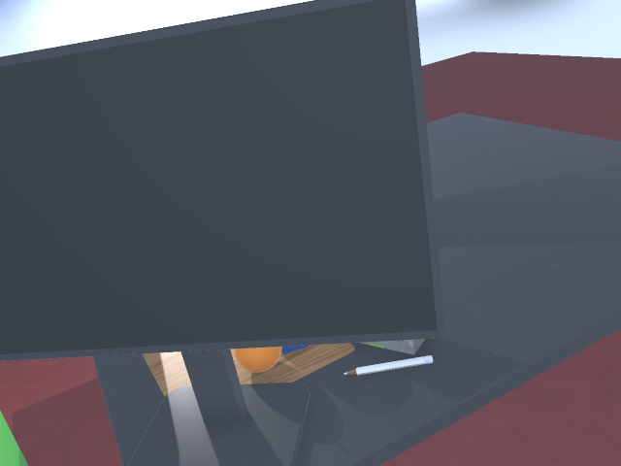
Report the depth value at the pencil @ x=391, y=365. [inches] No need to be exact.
32
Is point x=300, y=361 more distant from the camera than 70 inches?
No
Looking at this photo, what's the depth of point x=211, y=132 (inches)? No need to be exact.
23
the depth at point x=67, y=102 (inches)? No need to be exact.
23
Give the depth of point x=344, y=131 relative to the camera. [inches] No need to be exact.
22
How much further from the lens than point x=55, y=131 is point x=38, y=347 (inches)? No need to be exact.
6
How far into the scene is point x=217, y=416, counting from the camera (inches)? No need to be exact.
30
